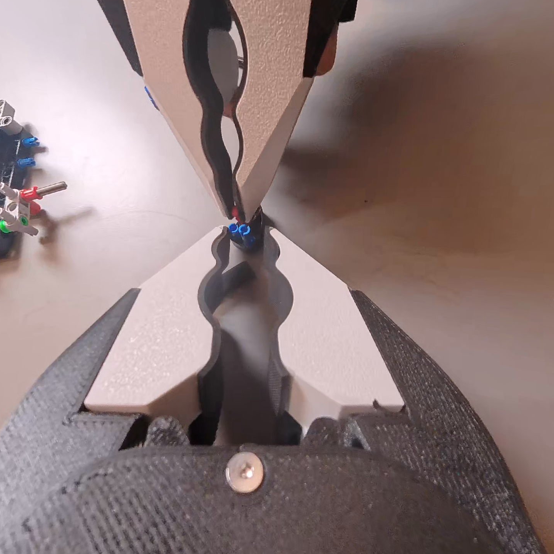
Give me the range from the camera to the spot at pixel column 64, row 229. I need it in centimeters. 16.6cm
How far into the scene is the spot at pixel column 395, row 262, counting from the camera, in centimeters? 15.1cm
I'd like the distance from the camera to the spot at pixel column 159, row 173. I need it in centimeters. 17.2cm
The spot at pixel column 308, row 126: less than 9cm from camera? no
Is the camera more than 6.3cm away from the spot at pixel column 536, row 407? yes
